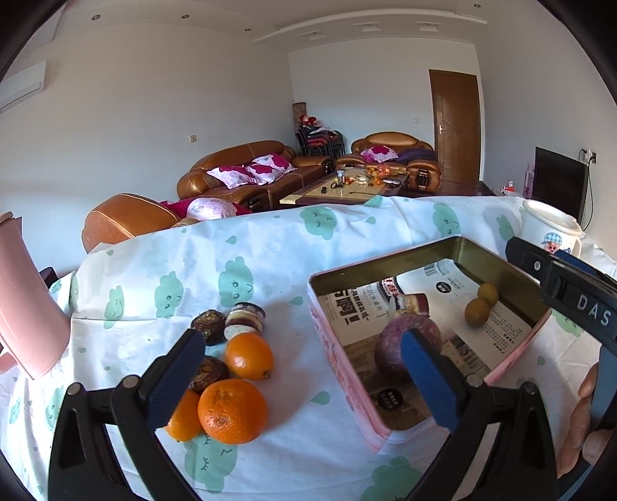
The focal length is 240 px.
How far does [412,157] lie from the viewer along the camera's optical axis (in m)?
2.94

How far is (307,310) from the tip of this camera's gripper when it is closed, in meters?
0.10

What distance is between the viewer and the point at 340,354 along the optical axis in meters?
0.14

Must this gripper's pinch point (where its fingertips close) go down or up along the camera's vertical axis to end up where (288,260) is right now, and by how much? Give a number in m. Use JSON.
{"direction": "up", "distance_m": 0.039}

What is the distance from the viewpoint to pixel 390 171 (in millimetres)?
1907

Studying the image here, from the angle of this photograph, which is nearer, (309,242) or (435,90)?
(309,242)

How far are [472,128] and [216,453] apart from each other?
4.77 metres

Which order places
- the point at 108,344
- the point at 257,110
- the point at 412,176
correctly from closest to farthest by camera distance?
the point at 108,344
the point at 412,176
the point at 257,110

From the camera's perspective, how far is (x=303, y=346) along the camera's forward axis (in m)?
0.20

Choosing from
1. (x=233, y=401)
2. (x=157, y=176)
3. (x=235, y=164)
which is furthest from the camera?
(x=235, y=164)

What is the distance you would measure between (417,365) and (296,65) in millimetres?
5140

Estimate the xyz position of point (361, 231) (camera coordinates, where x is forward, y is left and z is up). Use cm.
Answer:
(27.4, -7.1, 3.8)

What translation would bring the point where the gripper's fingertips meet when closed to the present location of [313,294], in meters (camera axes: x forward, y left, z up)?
(0.051, -0.009, 0.011)

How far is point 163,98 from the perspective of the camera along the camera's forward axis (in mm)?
1791

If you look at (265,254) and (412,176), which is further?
(412,176)

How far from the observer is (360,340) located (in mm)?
192

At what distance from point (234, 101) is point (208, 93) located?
47.9cm

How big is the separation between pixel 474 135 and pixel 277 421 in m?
4.72

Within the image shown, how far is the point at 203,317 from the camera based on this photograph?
0.21 m

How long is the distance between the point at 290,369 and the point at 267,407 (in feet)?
0.12

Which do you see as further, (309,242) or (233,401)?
(309,242)

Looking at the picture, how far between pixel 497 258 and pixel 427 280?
3.45 inches

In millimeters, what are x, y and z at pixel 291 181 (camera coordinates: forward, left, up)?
(2554, 115, 926)

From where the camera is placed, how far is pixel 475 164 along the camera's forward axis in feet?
10.24

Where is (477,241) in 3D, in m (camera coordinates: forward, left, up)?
(0.265, -0.249, 0.032)

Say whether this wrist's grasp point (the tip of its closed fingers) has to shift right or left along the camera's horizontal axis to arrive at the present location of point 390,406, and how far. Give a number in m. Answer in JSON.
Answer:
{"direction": "right", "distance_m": 0.062}

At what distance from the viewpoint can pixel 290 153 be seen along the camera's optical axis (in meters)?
3.52
